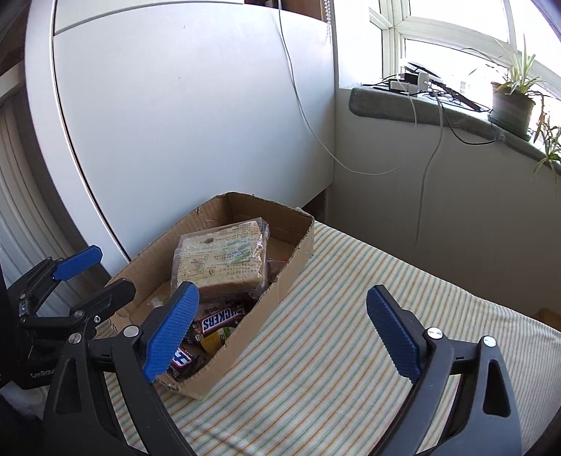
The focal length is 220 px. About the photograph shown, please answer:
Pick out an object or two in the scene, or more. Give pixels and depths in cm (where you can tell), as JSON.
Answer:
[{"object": "cardboard box", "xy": [287, 275], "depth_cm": 24.0}, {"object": "clear-wrapped bread pack", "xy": [222, 256]}, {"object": "striped cloth", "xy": [352, 340], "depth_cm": 21.5}, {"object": "white panel", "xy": [189, 104], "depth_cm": 27.0}]

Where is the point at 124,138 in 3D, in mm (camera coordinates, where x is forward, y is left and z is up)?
(218, 200, 113)

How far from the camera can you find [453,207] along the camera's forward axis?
46.3 centimetres

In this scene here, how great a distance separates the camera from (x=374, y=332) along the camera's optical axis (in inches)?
8.57

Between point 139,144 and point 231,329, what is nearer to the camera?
point 231,329

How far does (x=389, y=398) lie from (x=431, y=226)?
1.737 ft

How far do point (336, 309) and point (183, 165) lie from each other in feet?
0.960

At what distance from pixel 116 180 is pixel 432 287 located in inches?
17.51

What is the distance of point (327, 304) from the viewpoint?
254 millimetres

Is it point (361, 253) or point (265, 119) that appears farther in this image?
point (265, 119)

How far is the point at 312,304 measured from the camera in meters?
0.258

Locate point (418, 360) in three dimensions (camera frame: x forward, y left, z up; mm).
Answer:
(57, -48, -46)

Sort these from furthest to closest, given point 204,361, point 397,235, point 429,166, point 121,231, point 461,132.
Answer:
point 397,235
point 429,166
point 461,132
point 121,231
point 204,361

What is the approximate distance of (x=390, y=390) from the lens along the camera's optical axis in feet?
0.531

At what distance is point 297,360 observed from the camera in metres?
0.205

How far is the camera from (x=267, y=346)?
0.219 metres

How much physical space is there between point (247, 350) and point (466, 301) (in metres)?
0.293

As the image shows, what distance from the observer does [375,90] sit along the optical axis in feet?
1.542
